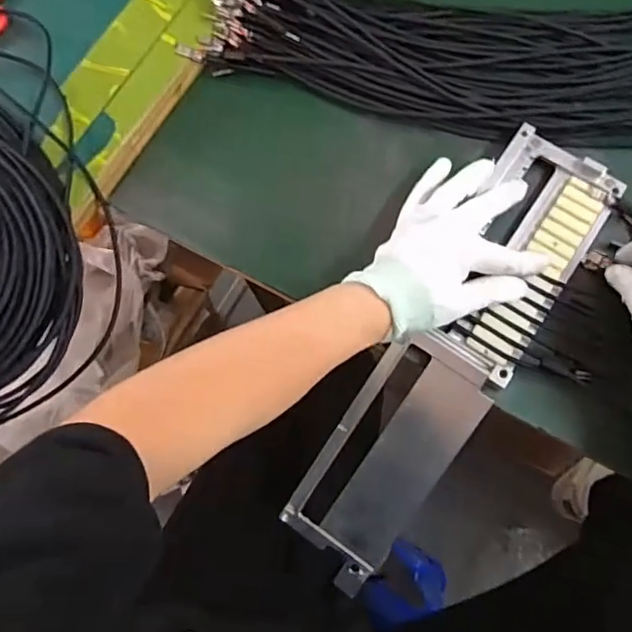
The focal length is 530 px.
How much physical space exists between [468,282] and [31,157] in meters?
0.363

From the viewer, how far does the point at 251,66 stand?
0.479m

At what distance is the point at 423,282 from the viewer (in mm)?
366

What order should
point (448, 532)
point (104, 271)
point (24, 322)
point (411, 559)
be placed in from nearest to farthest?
point (24, 322)
point (104, 271)
point (411, 559)
point (448, 532)

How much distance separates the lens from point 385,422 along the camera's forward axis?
41.7cm

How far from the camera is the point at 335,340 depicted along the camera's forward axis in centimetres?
36.8

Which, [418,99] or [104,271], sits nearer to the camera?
[418,99]

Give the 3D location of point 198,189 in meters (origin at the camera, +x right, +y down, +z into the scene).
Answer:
(-0.102, -0.110, 0.473)

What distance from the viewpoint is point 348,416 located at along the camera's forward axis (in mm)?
427

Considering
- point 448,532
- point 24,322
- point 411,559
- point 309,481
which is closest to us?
point 24,322

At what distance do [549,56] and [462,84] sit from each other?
83 millimetres

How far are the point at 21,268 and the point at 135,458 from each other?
16.5 cm

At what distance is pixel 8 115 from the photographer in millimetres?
458

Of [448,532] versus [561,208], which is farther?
[448,532]

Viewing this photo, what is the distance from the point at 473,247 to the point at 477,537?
0.921m

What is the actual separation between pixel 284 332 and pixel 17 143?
27.3cm

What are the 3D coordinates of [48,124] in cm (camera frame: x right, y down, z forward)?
(-22.3, -16.1, 46.2)

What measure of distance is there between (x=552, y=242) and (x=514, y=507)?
0.834 meters

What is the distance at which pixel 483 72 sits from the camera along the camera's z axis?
0.460 meters

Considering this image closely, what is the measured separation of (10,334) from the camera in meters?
0.391

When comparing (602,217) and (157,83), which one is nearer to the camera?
(602,217)

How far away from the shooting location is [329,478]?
438mm

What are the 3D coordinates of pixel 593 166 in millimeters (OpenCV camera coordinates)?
(227, -122, 425)
